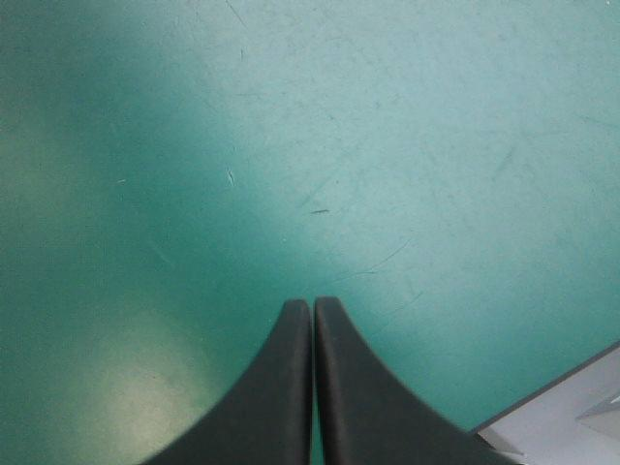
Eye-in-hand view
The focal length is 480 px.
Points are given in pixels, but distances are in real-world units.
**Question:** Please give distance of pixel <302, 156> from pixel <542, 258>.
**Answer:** approximately 0.137 m

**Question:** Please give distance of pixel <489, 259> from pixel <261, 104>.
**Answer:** approximately 0.149 m

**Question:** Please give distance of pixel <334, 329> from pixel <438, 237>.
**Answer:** approximately 0.170 m

